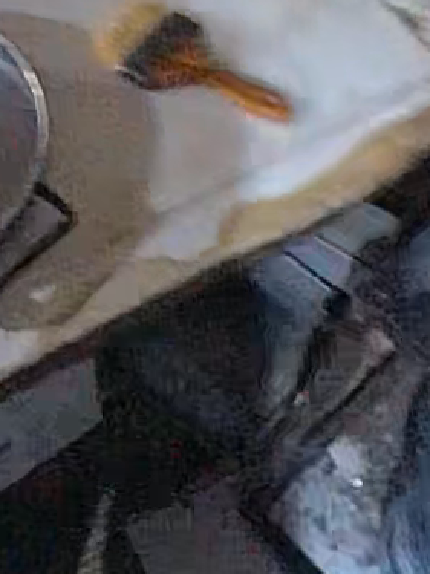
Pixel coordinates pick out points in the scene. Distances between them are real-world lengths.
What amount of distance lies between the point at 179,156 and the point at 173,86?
0.074 m

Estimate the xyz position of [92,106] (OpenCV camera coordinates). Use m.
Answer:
(-0.123, -0.181, 0.864)

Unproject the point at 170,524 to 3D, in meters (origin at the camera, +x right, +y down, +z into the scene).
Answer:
(-0.081, 0.430, 1.546)

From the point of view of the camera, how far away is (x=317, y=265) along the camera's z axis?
1204 millimetres

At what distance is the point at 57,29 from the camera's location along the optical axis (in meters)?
0.894

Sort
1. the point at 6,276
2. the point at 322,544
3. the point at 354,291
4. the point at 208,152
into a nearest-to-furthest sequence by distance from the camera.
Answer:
the point at 6,276, the point at 208,152, the point at 354,291, the point at 322,544

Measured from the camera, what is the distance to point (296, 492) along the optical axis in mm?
1565

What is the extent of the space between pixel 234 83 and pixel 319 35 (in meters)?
0.116

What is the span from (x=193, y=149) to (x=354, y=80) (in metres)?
0.192

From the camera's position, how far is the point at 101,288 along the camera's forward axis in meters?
0.733

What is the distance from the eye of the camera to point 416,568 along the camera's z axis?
1.493 meters

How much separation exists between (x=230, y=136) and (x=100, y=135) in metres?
0.130

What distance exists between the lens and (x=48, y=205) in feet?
2.580

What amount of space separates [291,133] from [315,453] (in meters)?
0.879

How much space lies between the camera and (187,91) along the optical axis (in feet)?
2.827

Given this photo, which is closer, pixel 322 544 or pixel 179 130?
pixel 179 130

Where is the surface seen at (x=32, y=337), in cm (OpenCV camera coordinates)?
(-15.4, 4.3, 72.4)

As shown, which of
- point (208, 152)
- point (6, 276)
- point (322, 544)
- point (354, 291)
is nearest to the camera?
point (6, 276)

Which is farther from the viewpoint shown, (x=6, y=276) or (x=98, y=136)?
(x=98, y=136)

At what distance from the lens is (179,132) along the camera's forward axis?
0.855 meters

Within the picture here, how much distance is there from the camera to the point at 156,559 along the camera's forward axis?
1.536m

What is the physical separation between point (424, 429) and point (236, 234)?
0.859m
